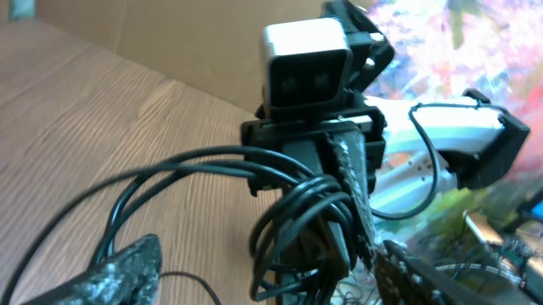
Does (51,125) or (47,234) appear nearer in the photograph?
(47,234)

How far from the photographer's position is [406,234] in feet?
4.761

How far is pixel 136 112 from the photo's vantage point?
26.46 inches

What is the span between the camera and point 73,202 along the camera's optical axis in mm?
425

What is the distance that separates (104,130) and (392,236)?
4.631ft

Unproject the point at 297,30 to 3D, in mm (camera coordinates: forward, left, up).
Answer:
(143, -13, 64)

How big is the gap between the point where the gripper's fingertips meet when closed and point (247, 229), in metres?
0.503

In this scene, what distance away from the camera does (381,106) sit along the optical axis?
31.5 cm

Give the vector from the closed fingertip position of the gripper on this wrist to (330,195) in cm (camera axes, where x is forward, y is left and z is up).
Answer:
(4.5, -3.1, 1.2)

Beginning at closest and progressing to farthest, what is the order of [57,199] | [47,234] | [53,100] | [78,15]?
[47,234] < [57,199] < [53,100] < [78,15]

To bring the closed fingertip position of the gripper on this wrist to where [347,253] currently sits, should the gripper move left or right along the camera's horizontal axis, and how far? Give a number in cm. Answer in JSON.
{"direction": "right", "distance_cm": 3.9}

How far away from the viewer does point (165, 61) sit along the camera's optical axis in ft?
2.748

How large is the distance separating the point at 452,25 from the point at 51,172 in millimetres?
1058

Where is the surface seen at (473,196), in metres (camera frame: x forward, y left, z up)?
(1.265, -0.933, -0.200)

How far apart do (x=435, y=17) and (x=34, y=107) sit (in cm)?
102.7

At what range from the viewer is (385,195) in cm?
43.1

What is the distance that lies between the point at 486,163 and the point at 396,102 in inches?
6.62

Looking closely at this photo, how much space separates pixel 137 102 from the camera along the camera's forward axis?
0.701 metres

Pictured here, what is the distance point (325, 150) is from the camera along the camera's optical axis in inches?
7.14

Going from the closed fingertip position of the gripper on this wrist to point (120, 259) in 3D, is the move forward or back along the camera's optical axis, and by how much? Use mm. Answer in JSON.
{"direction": "back", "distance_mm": 24}

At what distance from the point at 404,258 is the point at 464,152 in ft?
1.251

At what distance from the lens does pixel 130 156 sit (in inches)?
22.30

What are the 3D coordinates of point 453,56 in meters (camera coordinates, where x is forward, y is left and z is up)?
(0.869, -0.576, 0.308)

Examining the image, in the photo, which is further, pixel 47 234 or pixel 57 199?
pixel 57 199

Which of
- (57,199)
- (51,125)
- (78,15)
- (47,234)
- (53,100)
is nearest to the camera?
(47,234)

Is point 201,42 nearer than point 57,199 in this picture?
No

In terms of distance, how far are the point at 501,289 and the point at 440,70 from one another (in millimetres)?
955
